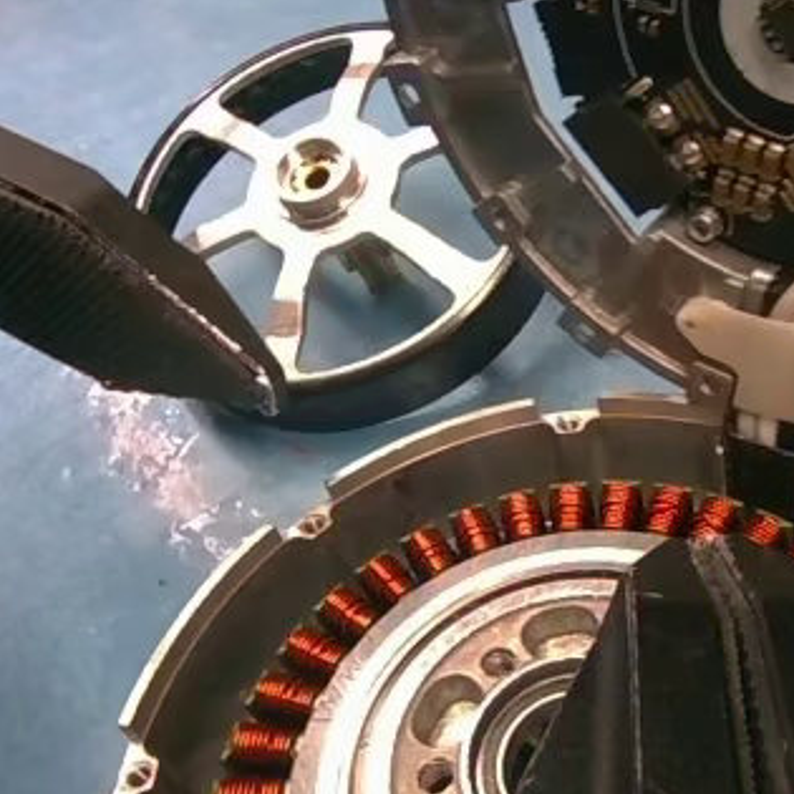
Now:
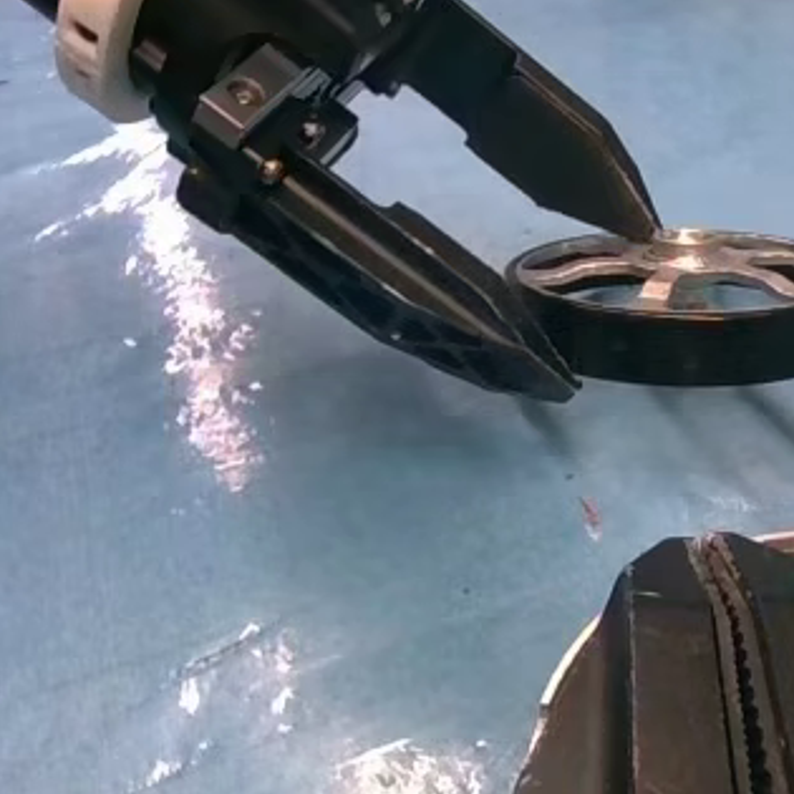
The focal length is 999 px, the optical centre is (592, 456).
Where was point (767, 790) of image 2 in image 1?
on the gripper
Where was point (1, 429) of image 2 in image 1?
out of view
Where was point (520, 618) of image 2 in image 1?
hidden
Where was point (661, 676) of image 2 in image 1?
on the gripper
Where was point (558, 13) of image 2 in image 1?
out of view
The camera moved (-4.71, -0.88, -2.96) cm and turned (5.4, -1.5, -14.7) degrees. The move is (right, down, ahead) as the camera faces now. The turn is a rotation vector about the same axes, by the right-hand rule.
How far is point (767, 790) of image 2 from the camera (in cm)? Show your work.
In image 1: it moves with the camera, so can't triangulate
Depth ≈ 6.5 cm
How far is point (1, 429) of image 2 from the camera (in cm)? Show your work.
In image 1: out of view, so can't triangulate
Depth ≈ 22.7 cm
